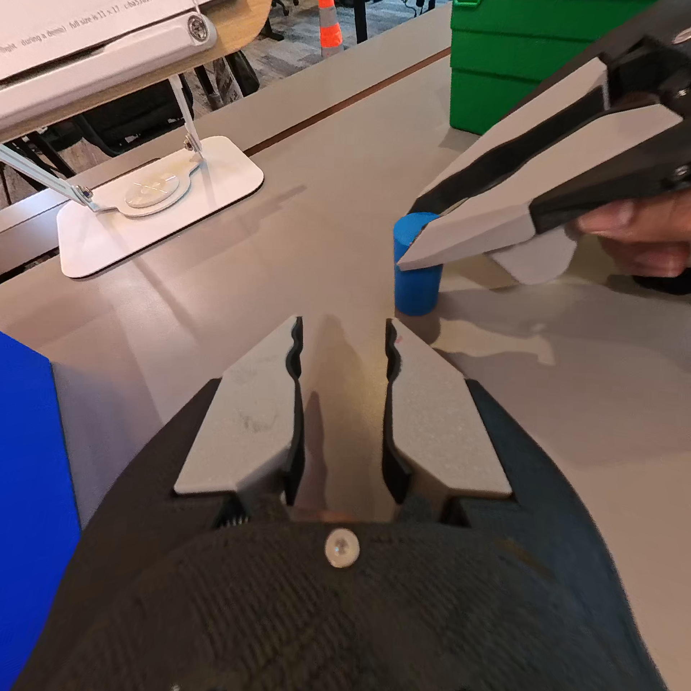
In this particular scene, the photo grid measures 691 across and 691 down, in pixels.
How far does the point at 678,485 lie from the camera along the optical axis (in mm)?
133

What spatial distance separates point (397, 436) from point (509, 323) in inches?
5.95

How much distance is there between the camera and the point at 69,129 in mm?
2330

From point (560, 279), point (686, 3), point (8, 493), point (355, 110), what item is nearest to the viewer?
point (686, 3)

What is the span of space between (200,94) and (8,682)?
11.920 ft

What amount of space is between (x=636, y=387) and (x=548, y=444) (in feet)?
0.197

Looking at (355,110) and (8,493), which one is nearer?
(8,493)

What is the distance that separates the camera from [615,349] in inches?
6.62

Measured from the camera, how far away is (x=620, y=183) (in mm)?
89

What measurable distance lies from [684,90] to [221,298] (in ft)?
0.852

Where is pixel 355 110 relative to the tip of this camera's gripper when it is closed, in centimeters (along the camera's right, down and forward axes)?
(1.4, -28.7, 22.0)

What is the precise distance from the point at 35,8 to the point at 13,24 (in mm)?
16

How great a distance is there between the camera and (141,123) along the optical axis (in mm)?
1394

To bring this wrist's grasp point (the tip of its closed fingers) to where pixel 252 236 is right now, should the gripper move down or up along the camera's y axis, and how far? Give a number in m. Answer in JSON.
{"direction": "up", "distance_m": 0.088}

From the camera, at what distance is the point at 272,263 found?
252 mm

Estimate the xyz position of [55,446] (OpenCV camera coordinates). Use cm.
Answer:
(-18.2, 6.4, 18.3)

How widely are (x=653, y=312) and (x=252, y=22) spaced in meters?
0.342

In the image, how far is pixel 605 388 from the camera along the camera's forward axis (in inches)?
6.25

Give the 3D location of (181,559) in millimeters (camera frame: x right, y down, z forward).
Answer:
(-27, 36, 48)

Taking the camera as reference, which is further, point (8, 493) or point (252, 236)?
point (252, 236)

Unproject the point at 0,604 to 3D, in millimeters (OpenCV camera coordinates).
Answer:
(-131, 98, 110)

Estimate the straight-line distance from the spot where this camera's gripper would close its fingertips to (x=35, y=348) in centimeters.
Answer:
27.6

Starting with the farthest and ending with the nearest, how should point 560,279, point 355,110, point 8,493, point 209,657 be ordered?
1. point 355,110
2. point 560,279
3. point 8,493
4. point 209,657

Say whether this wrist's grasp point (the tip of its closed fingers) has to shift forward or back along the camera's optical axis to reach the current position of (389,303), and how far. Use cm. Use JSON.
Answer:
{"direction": "forward", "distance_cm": 5.8}

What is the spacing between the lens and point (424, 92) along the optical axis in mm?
368

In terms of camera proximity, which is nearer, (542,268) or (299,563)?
(299,563)

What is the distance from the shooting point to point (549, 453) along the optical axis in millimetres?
147
